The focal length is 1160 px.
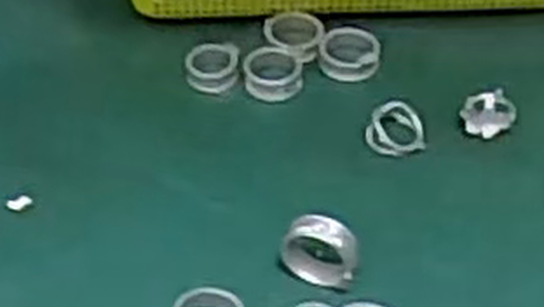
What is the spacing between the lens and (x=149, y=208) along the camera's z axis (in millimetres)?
456

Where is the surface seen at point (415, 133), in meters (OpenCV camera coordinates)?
(0.058, -0.008, 0.472)

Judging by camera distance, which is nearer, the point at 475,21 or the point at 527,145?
the point at 527,145

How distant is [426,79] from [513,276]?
113 millimetres

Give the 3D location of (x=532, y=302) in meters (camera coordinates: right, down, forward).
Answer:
(0.092, 0.053, 0.411)

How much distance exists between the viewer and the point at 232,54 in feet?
1.636

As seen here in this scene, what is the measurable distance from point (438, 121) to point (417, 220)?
5.5cm

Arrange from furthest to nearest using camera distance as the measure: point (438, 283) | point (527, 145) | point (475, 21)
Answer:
point (475, 21), point (527, 145), point (438, 283)

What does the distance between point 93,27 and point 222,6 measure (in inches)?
2.41

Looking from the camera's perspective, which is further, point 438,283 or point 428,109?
point 428,109

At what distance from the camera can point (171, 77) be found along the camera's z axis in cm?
50.3

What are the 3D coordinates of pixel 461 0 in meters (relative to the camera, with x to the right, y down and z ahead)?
(0.083, -0.067, 0.518)

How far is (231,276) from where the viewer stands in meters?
0.429

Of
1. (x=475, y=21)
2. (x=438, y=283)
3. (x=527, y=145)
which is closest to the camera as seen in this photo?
(x=438, y=283)

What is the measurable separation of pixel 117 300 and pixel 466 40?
0.204 m

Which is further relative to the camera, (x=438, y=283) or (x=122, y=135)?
(x=122, y=135)

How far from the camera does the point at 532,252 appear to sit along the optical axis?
42.9cm

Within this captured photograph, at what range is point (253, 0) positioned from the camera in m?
0.517

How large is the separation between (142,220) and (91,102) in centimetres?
7.1

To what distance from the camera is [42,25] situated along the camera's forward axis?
0.534 meters

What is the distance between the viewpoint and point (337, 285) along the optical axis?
41.3 cm

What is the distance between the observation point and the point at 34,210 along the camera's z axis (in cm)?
45.4

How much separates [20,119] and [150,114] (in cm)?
5.6
